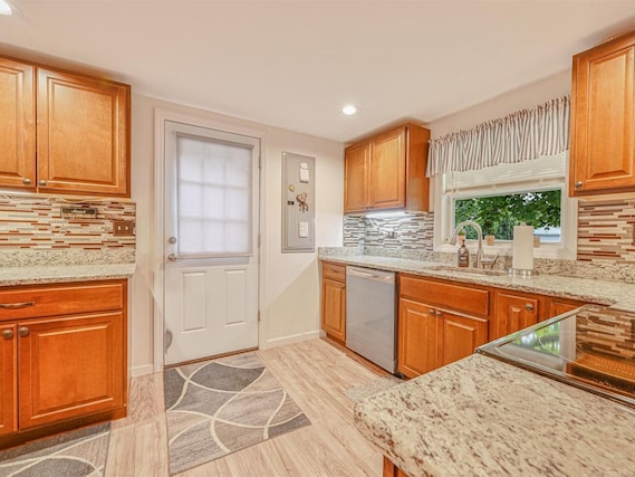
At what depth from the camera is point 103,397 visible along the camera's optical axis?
1.72 meters

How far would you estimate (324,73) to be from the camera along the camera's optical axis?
77.2 inches

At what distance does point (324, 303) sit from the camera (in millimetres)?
3175

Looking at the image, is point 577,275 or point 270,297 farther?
point 270,297

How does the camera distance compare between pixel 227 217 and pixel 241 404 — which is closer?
pixel 241 404

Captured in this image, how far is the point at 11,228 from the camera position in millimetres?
1924

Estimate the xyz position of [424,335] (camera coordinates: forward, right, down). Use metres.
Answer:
(2.08, 0.75, 0.68)

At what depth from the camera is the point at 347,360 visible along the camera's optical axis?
2.66 m

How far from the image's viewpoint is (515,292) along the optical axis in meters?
1.61

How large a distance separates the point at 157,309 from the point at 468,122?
118 inches

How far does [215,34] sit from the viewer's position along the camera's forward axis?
1.60 m

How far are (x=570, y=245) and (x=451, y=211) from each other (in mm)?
912

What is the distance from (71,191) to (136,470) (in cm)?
164

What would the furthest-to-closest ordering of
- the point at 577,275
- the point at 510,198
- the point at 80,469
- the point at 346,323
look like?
the point at 346,323 → the point at 510,198 → the point at 577,275 → the point at 80,469

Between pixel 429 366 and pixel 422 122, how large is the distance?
6.88 feet

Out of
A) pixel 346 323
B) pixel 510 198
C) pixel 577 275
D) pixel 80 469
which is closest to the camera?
pixel 80 469

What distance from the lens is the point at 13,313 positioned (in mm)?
1504

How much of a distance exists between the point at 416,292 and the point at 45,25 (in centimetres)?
266

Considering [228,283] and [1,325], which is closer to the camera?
[1,325]

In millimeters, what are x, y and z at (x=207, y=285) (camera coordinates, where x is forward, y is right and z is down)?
(2621, -973, 414)

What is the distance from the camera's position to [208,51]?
176 cm

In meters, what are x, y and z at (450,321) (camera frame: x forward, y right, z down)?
(1.93, 0.86, 0.54)

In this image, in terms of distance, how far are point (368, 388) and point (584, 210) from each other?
1.84 metres
